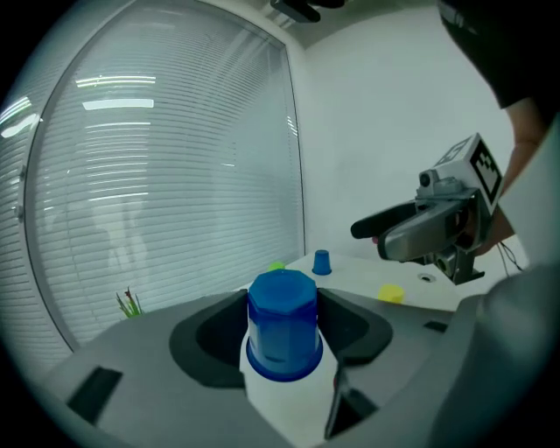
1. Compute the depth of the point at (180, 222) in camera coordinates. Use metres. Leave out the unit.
0.320
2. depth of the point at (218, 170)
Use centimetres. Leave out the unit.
39.1
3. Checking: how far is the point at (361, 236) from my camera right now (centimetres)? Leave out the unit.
17.2
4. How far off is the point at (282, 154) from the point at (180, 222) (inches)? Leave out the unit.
20.4
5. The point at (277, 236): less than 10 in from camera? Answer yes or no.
No
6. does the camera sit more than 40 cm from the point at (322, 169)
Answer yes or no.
Yes
